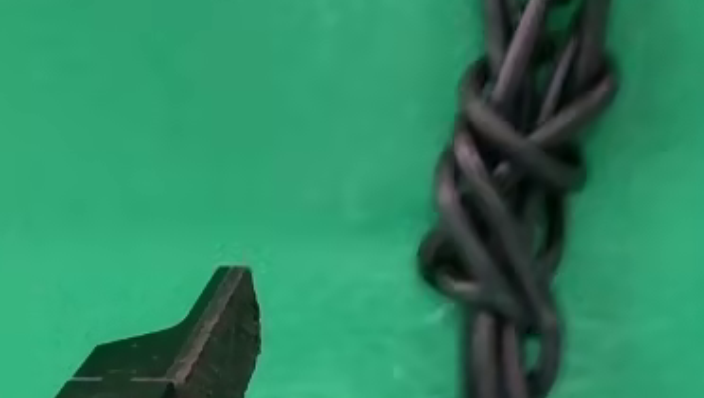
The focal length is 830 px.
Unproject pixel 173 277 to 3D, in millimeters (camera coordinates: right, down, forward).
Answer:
(-49, 23, 241)

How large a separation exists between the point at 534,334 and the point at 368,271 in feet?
0.164

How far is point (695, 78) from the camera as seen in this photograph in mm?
217

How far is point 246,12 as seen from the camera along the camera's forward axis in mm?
232

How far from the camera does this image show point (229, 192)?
23.7 centimetres

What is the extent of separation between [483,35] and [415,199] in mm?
49

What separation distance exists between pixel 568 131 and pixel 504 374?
0.213 ft

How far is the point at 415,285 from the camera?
232 mm

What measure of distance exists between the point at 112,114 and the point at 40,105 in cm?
2.0

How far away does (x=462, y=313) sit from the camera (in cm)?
21.8

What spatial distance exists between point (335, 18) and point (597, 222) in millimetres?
91

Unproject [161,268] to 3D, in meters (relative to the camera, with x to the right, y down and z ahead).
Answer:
(-0.052, 0.020, 0.241)

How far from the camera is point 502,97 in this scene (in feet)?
0.669

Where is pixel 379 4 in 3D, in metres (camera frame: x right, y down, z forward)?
(0.008, -0.052, 0.227)

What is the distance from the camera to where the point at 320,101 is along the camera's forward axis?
0.231 metres

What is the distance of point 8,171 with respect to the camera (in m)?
0.244

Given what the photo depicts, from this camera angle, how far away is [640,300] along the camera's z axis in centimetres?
22.4

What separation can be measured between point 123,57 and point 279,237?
0.064 meters
